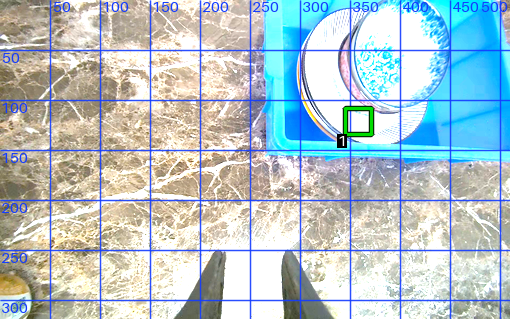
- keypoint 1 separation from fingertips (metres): 0.268
